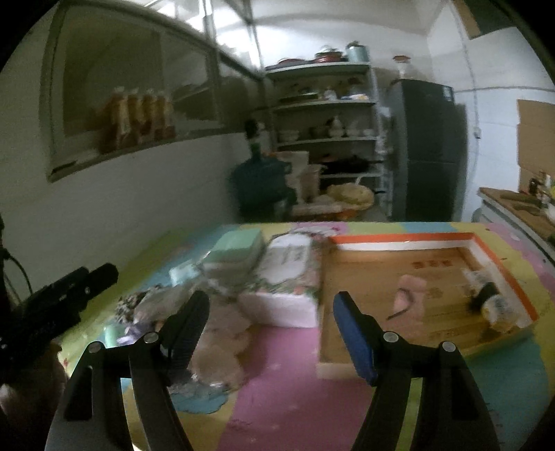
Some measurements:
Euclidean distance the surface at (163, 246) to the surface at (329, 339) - 0.47 metres
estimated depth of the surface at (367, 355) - 0.07 metres
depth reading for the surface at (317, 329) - 0.22 metres
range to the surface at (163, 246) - 0.51 metres
